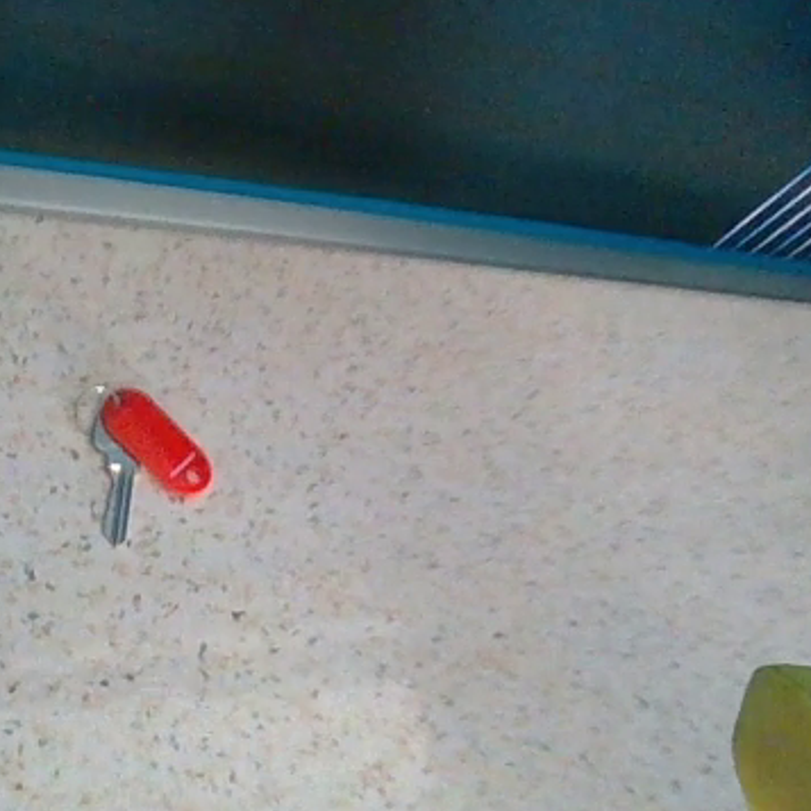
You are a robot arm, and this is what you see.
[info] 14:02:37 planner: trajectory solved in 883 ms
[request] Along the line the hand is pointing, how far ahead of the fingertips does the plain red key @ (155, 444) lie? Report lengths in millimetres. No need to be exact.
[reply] 211
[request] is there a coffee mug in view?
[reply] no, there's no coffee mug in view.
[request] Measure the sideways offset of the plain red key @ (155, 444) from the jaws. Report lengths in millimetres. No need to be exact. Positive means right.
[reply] -53
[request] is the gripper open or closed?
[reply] i can't tell, since the gripper's fingers aren't clearly visible here.
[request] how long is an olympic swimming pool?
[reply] 50 metres
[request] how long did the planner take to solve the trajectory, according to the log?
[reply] 883 ms
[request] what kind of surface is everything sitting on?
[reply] a pale speckled countertop
